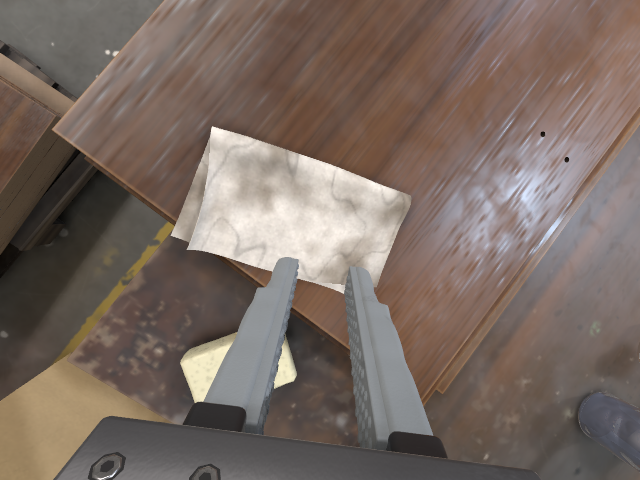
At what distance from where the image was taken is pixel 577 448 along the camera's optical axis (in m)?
0.370

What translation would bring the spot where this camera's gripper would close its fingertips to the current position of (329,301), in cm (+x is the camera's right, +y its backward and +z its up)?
(0.7, -8.6, -3.1)

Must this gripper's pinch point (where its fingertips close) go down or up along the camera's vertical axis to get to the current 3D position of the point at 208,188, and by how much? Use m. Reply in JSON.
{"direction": "up", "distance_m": 0.058}

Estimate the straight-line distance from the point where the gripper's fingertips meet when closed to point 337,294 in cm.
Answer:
9.2

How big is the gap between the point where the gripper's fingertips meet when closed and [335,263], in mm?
84

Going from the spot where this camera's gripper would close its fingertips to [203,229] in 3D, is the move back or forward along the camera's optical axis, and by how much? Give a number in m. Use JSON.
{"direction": "forward", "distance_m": 0.061}

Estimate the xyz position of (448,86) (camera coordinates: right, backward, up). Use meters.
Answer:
(0.109, -0.258, 0.130)

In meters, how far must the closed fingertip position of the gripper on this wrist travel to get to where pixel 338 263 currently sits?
0.084

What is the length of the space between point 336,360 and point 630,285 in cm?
36.8

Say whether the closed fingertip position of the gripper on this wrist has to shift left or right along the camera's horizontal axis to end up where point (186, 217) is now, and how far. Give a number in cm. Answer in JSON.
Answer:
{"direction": "left", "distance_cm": 10.1}

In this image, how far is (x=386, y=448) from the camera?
0.232 feet

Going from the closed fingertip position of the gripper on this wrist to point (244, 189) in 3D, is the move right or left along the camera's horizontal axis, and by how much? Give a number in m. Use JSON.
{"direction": "left", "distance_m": 0.059}

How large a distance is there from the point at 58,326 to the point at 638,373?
136.4 cm

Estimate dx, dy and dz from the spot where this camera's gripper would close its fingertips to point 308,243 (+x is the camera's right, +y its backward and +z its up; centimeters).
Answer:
(-1.0, -7.7, 1.7)

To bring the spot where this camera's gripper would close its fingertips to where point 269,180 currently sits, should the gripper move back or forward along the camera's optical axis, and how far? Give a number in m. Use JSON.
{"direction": "forward", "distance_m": 0.069}

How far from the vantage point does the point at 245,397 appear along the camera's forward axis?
0.244 feet

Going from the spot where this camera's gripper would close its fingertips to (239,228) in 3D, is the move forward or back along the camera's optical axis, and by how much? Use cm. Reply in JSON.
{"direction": "forward", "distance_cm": 6.7}

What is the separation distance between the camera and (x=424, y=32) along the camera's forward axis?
0.251 meters

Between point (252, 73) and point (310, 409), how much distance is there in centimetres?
31.0

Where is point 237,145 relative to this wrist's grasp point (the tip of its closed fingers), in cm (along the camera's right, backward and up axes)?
(-6.1, -5.5, 8.9)
